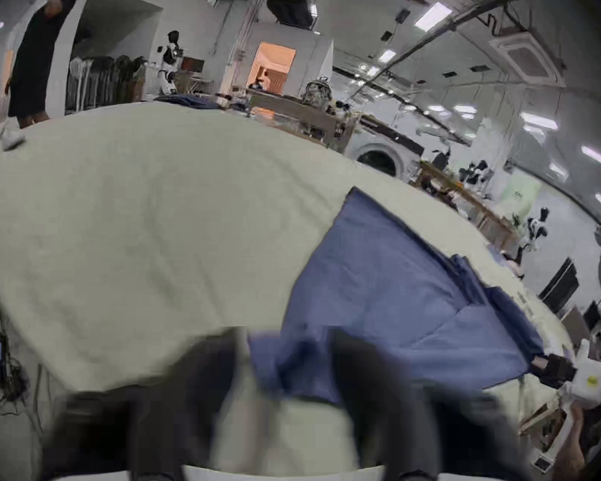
### What's the length of the vector from the spot at (134, 255) to the spot at (367, 204) in inches? Tell me briefly.
Going straight from the spot at (134, 255) to the spot at (367, 204) covers 17.7 inches.

### What is the true 3D distance from the spot at (141, 230) to the spot at (410, 260) in inches? Tell me briefly.
The spot at (141, 230) and the spot at (410, 260) are 16.2 inches apart.

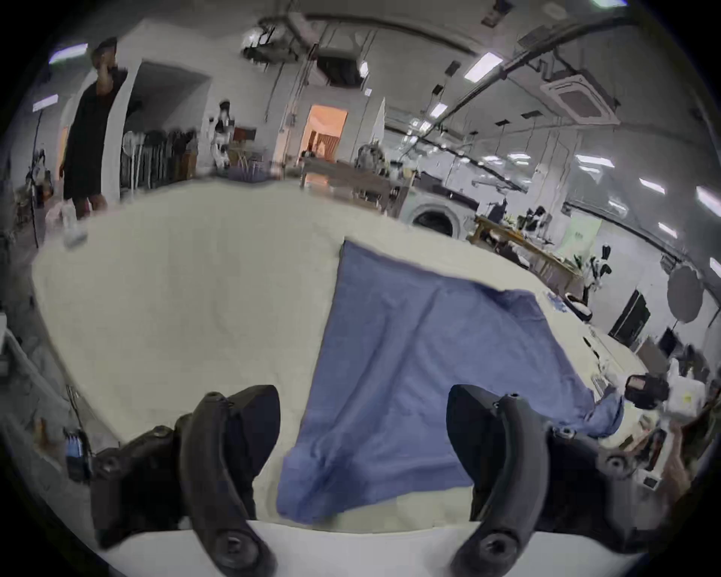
### What's the length of the vector from the spot at (345, 342) to the spot at (340, 336) in inches? Tell me briefly.
Going straight from the spot at (345, 342) to the spot at (340, 336) covers 0.4 inches.

### What is the true 3D distance from the spot at (367, 234) to the spot at (371, 362) in inches? Tell me briefly.
The spot at (367, 234) and the spot at (371, 362) are 17.3 inches apart.

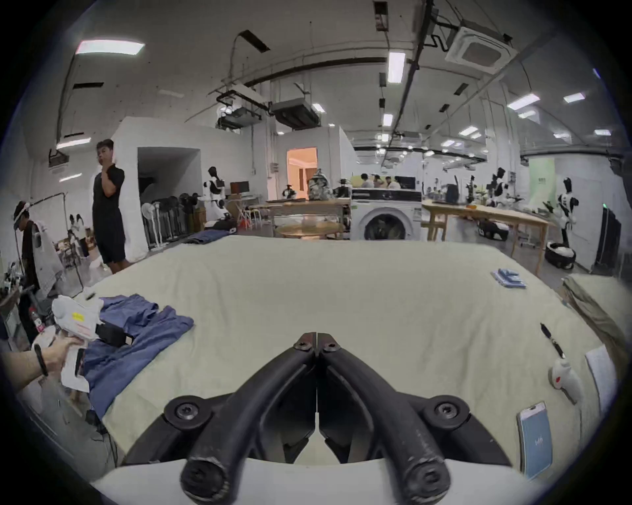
### What's the length of the vector from the spot at (179, 192) to the spot at (201, 120) in inches? Tell me briefly.
Going straight from the spot at (179, 192) to the spot at (201, 120) covers 95.0 inches.

### What is the true 3D distance from the spot at (382, 298) to the spot at (418, 359) in inches? Tell me briefly.
The spot at (382, 298) and the spot at (418, 359) are 8.5 inches apart.

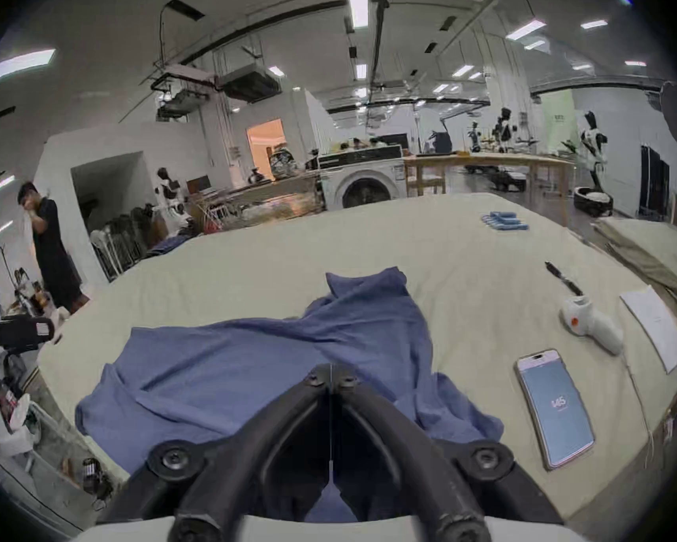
### What's the length of the vector from the spot at (378, 302) to the spot at (171, 109) in inches? Tell me briefly.
Going straight from the spot at (378, 302) to the spot at (171, 109) covers 267.4 inches.

### What is the true 3D distance from the spot at (399, 138) to the spot at (490, 178) in inches? Tell me briefly.
The spot at (399, 138) and the spot at (490, 178) are 168.3 inches apart.

